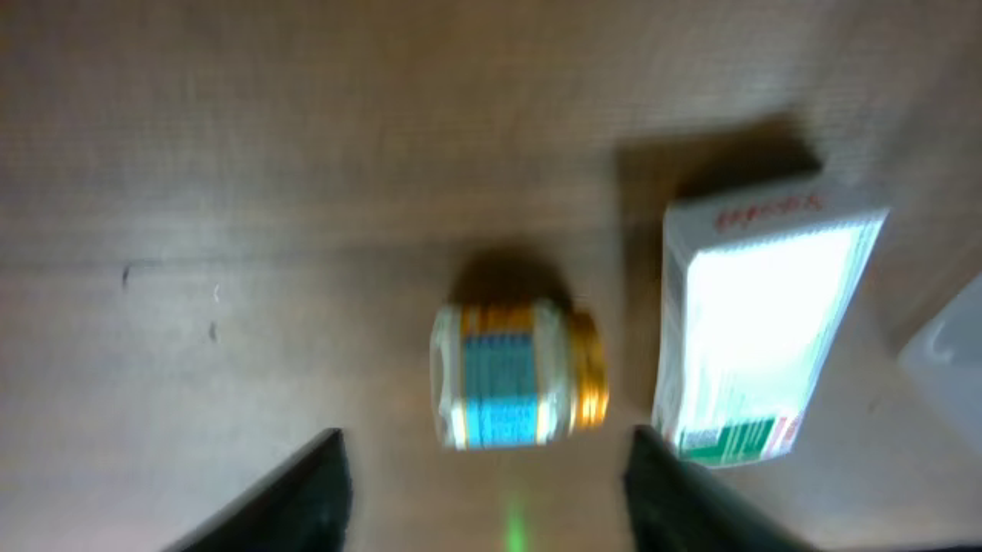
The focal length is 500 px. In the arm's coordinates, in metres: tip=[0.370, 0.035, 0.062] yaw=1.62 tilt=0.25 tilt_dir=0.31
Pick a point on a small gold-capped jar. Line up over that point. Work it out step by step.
Small gold-capped jar: at (516, 353)
Where the gripper would land: (475, 233)
Error right in the picture ≈ 0.011 m
Error up in the picture ≈ -0.025 m
Picture right, in the arm's axes = (cos(yaw), sin(yaw)) = (cos(1.62), sin(1.62)) = (-0.049, 0.999)
Picture up, in the arm's axes = (-sin(yaw), cos(yaw)) = (-0.999, -0.049)
Move = error right × picture right + error up × picture up = 0.011 × (-0.049, 0.999) + (-0.025) × (-0.999, -0.049) = (0.024, 0.012) m
New position = tip + move = (0.370, 0.035) + (0.024, 0.012) = (0.394, 0.047) m
Length of the move = √(0.024² + 0.012²) = 0.027 m
Lined up before moving (within 0.02 m)? 0.027 ≥ 0.02, so no
